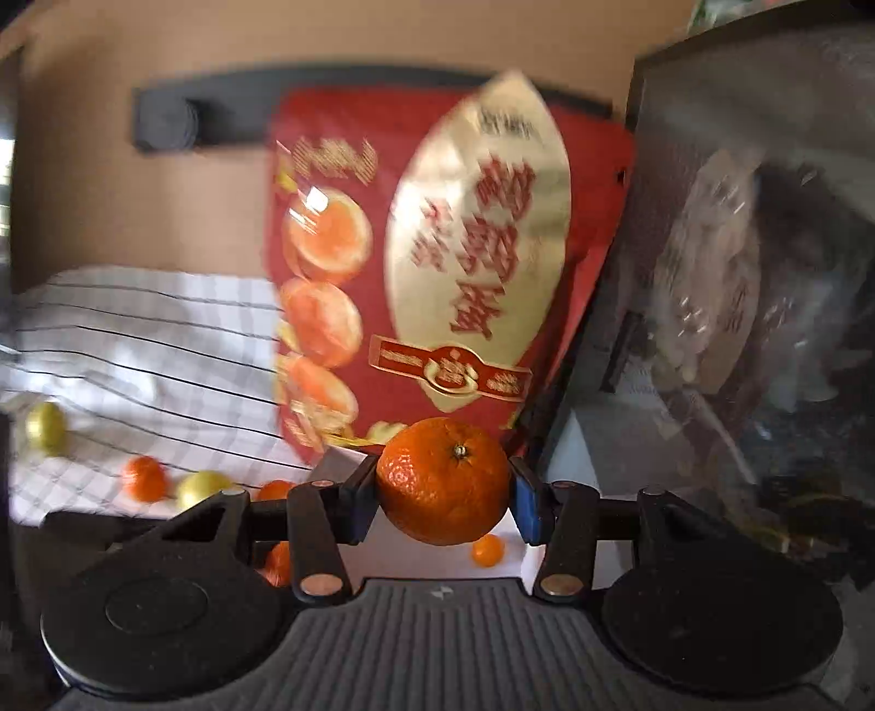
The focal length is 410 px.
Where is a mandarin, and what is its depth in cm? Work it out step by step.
Location: (442, 472)
Opposite edges: (376, 481), (509, 481)
Apparent span = 509 - 376 = 133 px
Real span: about 3.9 cm
Distance from the camera = focal length * real span / apparent span = 410 * 3.9 / 133 = 12.0 cm
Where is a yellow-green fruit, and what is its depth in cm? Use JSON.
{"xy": [198, 484], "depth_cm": 28.2}
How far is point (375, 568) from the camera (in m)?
0.311
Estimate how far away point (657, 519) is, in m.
0.073
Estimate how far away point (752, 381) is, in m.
0.147
